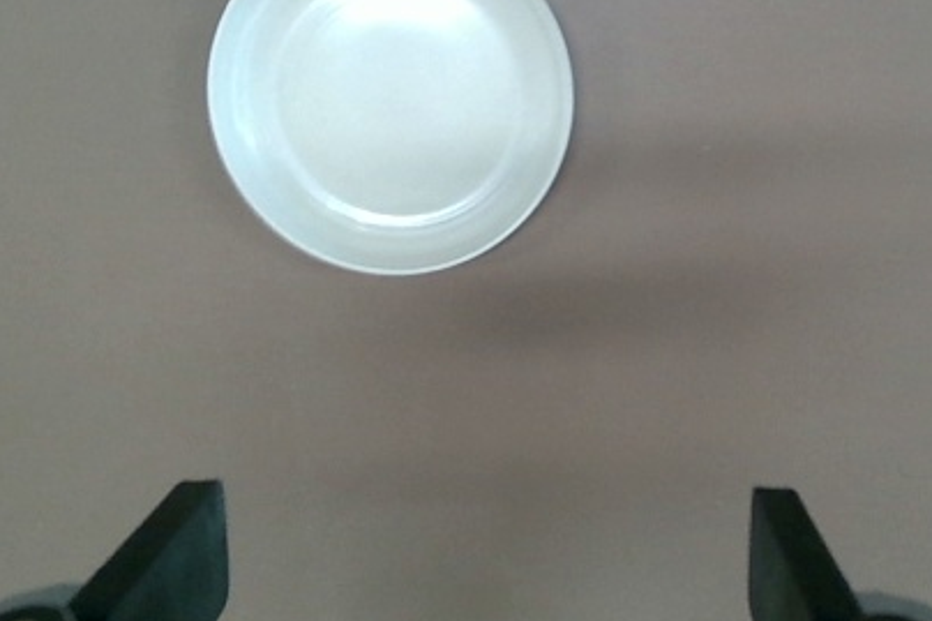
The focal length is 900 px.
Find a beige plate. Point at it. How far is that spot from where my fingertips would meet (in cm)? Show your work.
Where the fingertips would meet: pixel (496, 506), depth ≈ 16.4 cm
Beige plate: pixel (391, 91), depth ≈ 50.5 cm
Ahead = object depth − fingertip depth = 50.5 − 16.4 = 34.1 cm
Right of the fingertips ≈ -8.2 cm
Down from the fingertips ≈ -11.1 cm
Straight-line distance = √(ahead² + right² + down²) = √(34.1² + (-8.2)² + (-11.1)²) = 36.8 cm
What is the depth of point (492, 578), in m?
0.568
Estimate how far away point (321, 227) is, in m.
0.511
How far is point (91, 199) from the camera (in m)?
0.520
